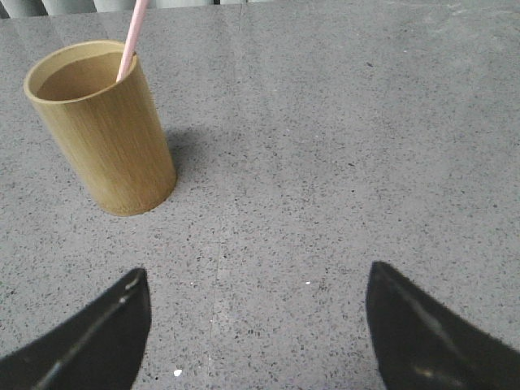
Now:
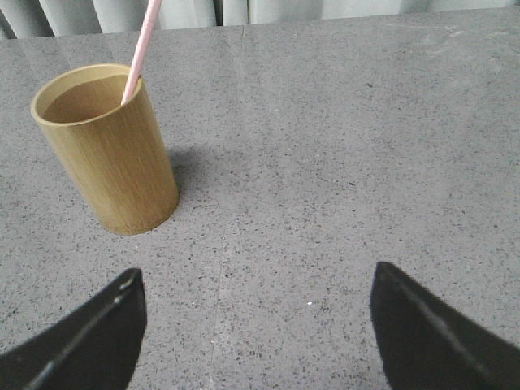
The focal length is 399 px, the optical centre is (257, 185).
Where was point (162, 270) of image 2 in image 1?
[160, 251]
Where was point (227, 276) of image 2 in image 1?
[225, 256]
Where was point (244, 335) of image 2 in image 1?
[243, 315]
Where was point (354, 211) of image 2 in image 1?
[353, 192]
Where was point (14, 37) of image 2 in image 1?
[7, 17]
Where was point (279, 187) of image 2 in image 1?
[277, 168]
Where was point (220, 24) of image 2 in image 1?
[217, 3]
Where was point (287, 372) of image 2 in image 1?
[285, 350]
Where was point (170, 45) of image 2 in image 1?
[166, 24]
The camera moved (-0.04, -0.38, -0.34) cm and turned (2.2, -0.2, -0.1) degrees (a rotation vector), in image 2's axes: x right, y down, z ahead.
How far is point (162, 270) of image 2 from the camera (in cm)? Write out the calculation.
Same point in image 1: (160, 251)
Lens distortion: small
With the camera's turn undone = (160, 251) rotated by (-2.2, 0.2, 0.1) degrees = (161, 267)
Shift in y = 267 - 270 = -3 px, too small to triangulate
Estimated depth ≈ 33.6 cm
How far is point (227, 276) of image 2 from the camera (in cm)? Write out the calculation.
Same point in image 1: (225, 256)
Lens distortion: small
With the camera's turn undone = (225, 256) rotated by (-2.2, 0.2, 0.1) degrees = (226, 272)
Shift in y = 272 - 276 = -4 px, too small to triangulate
Estimated depth ≈ 32.7 cm
